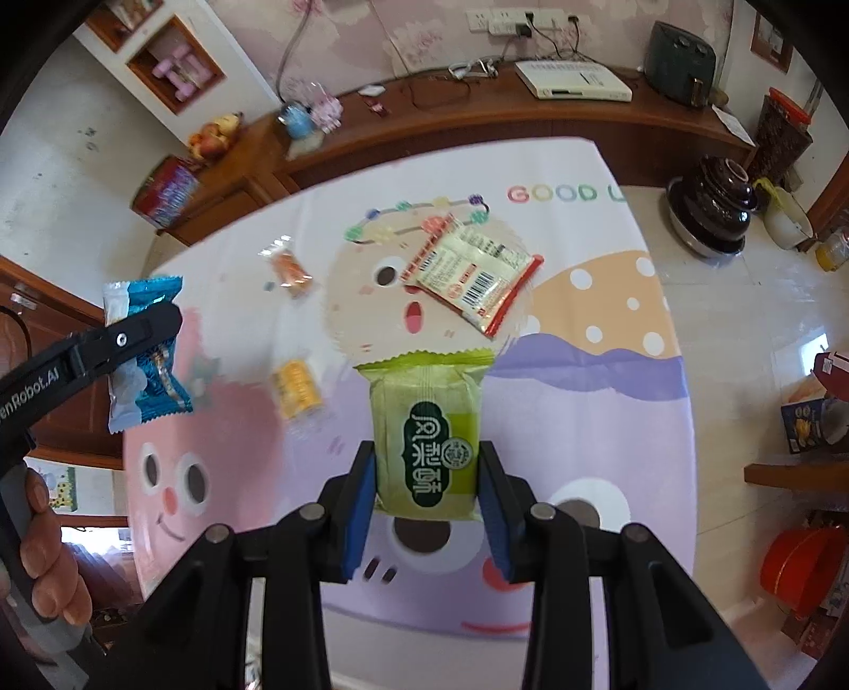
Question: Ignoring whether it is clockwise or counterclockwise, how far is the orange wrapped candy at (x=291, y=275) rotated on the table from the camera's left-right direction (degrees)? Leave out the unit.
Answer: 50

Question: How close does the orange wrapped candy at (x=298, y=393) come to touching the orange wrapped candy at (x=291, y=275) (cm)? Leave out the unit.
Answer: 7

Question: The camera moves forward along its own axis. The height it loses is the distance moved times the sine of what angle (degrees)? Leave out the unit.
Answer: 67

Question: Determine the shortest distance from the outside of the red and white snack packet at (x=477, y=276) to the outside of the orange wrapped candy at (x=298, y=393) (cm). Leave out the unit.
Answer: 10

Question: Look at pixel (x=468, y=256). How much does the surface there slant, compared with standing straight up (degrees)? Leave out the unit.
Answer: 86

